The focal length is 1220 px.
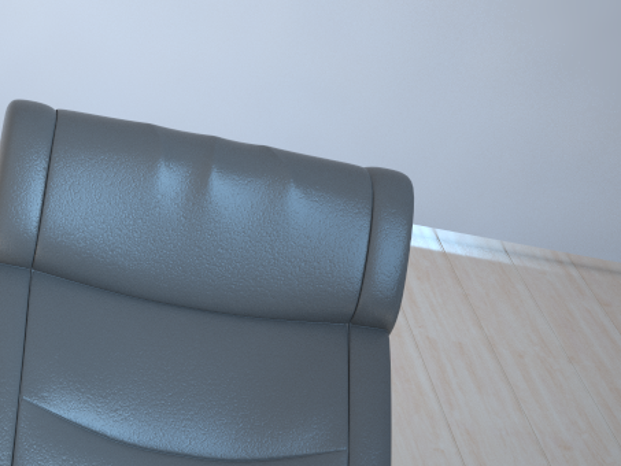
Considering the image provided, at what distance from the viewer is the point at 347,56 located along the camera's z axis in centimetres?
392

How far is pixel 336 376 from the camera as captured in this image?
2090 mm

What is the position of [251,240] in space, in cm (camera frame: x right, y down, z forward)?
(-10, 1, 210)

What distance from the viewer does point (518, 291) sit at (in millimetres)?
4129

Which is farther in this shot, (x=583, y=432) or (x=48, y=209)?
(x=583, y=432)

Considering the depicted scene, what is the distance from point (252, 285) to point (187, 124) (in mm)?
1922

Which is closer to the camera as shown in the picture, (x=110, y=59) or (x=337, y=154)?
(x=110, y=59)

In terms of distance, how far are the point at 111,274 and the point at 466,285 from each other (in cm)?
219

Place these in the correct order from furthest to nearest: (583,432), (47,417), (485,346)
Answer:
(485,346) → (583,432) → (47,417)

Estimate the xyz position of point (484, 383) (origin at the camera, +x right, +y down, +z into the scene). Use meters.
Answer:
(0.48, 0.42, 3.56)

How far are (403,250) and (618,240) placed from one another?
2.44m

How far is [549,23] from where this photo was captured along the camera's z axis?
13.0 ft

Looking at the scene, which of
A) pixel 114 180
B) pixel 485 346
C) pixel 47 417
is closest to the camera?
pixel 47 417

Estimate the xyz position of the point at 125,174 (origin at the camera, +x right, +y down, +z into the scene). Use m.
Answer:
(-0.31, -0.10, 2.04)

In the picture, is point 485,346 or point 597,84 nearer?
point 485,346

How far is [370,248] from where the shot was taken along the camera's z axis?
2134 millimetres

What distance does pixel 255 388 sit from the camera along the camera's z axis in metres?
2.05

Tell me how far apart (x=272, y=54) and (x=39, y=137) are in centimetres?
195

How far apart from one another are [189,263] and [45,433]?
386 mm

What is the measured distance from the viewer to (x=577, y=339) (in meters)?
3.95

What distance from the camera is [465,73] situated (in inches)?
158

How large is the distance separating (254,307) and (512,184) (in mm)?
2283

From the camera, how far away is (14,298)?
197 centimetres
